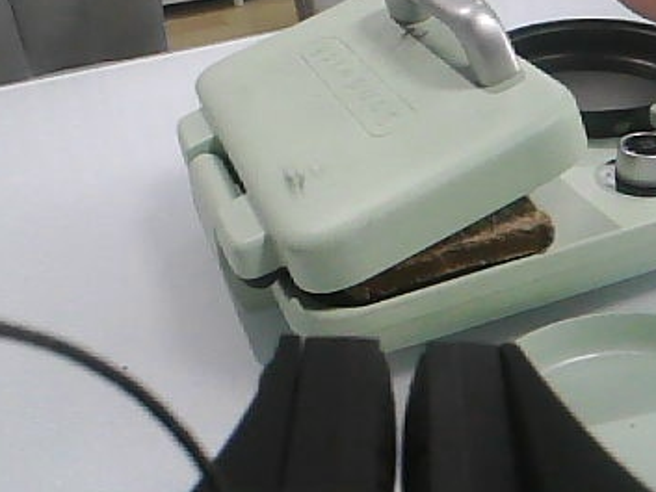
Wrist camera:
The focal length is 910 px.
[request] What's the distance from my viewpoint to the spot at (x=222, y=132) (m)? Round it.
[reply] about 0.54 meters
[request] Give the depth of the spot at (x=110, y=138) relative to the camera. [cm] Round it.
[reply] about 77 centimeters
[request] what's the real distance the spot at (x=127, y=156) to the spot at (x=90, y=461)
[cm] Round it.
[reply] about 33 centimeters
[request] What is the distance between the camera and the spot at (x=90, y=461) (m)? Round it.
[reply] about 0.46 meters
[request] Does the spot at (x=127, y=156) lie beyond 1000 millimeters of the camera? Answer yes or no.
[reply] no
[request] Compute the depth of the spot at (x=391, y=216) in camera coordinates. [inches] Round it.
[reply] about 17 inches
